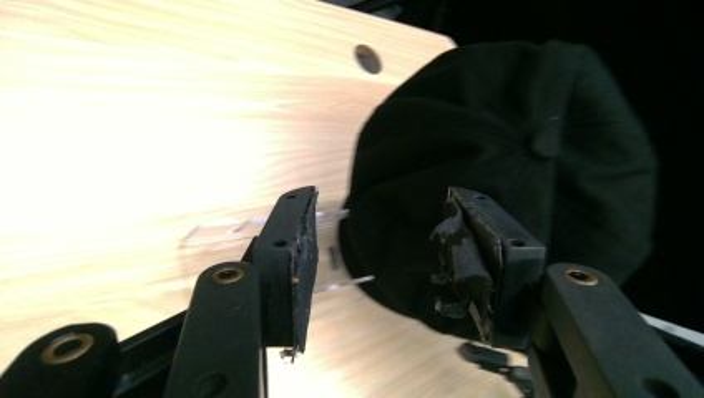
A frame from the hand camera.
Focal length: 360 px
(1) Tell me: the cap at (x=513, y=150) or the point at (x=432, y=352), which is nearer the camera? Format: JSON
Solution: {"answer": "cap at (x=513, y=150)"}
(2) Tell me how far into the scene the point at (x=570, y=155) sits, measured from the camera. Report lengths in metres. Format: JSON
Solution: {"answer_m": 0.201}
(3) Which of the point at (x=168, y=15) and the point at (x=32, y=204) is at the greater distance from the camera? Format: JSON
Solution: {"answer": "point at (x=168, y=15)"}
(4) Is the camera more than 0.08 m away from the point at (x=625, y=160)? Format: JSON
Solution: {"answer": true}
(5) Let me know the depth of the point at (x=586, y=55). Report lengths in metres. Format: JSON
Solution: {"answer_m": 0.206}
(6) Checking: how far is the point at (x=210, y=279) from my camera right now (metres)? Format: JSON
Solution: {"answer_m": 0.068}
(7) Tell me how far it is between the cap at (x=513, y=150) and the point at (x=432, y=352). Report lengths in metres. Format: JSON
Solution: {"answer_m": 0.303}
